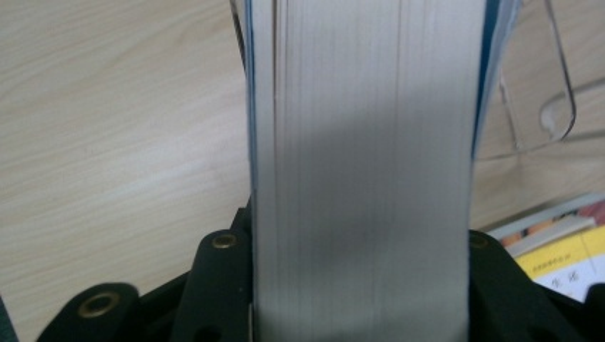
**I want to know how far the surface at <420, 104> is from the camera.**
6.1 cm, roughly.

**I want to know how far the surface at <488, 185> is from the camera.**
30.8 cm, roughly.

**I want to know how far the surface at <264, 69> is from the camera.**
6.1 cm, roughly.

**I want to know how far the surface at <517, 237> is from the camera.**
24.9 cm, roughly.

